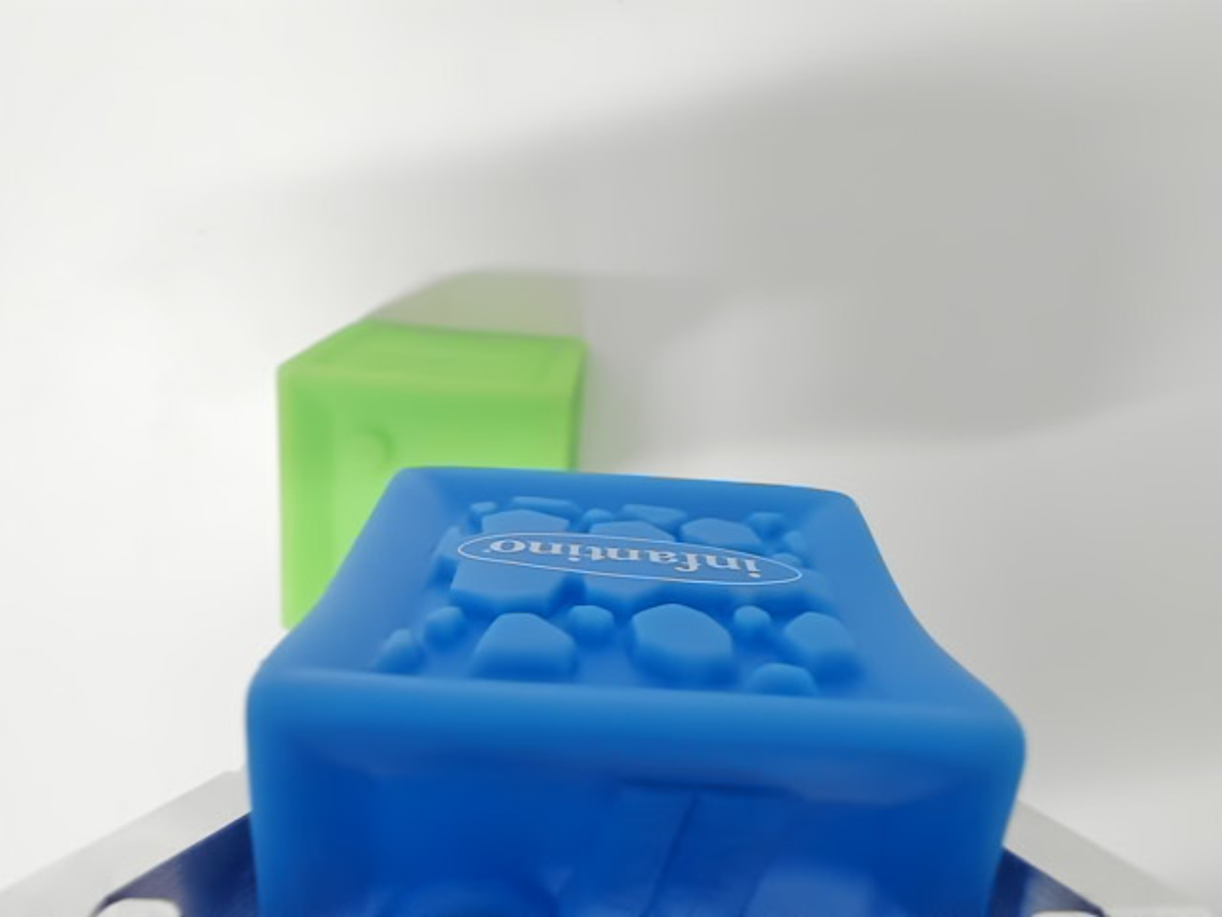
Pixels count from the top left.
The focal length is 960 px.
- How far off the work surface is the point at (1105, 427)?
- Its height is 0.0 inches.
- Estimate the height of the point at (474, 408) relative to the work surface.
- Its height is 2.1 inches.
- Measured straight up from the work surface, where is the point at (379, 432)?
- It's 2.1 inches up.
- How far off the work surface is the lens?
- The camera is at 8.9 inches.
